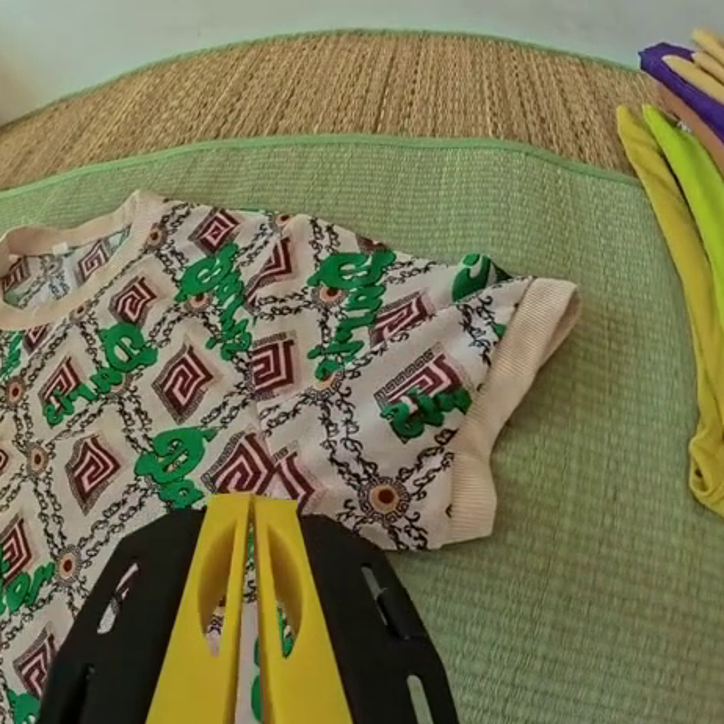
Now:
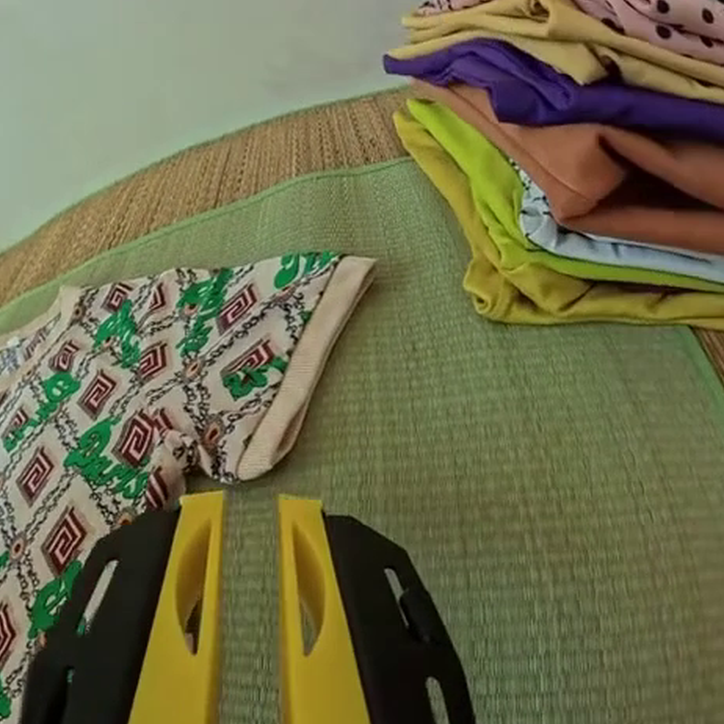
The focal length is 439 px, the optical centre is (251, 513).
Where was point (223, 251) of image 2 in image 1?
[386, 216]
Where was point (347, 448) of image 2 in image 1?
[514, 622]
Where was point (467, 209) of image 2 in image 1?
[707, 316]
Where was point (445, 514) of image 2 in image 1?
out of view
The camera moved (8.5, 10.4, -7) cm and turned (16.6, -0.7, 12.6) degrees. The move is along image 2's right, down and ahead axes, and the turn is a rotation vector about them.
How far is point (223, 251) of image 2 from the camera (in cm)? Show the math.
Same point in image 1: (386, 216)
Lens distortion: too large to triangulate
Depth ≈ 37.4 cm
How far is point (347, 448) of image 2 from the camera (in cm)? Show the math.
Same point in image 1: (514, 622)
Lens distortion: too large to triangulate
Depth ≈ 22.8 cm
